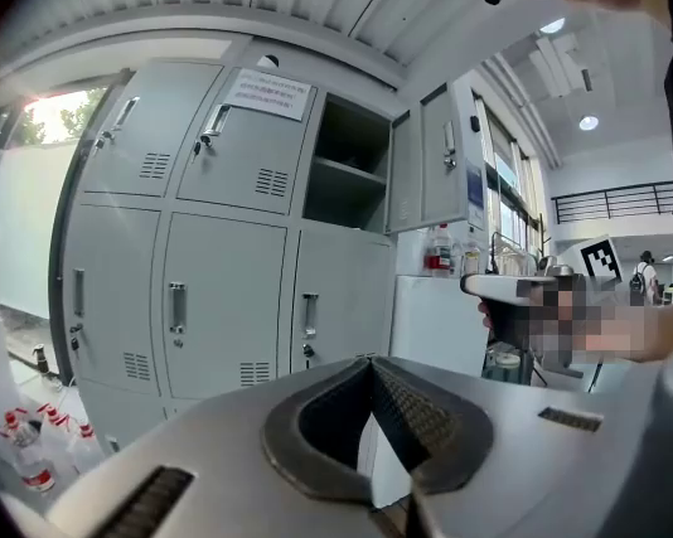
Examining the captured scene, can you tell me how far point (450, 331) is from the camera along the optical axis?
0.575 meters

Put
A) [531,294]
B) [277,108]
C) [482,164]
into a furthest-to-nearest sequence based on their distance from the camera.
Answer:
[482,164], [277,108], [531,294]

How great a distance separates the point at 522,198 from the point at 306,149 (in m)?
4.533

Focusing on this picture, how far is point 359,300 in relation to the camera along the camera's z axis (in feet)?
1.664

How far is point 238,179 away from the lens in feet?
1.323

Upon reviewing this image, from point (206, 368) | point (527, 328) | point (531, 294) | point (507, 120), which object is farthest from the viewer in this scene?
point (507, 120)

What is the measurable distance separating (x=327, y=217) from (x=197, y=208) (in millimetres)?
526

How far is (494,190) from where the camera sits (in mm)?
2191

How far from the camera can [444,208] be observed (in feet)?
1.183

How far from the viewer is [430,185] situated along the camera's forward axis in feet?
1.316

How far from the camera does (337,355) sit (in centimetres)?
48.1

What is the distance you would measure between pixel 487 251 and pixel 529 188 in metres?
4.189

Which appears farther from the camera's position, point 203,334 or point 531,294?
point 203,334

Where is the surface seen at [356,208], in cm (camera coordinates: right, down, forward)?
(8.3, -27.1, 82.3)

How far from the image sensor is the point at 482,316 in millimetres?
654

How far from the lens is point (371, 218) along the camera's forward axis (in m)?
0.701

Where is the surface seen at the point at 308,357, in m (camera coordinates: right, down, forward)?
(-0.070, 0.208, 0.429)

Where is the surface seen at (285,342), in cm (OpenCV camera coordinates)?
(-12.4, 17.3, 43.8)

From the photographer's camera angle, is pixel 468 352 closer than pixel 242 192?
No

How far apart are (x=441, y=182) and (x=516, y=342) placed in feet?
1.170

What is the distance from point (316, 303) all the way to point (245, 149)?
415 millimetres

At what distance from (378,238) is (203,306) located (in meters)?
0.469

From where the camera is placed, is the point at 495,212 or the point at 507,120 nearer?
the point at 495,212
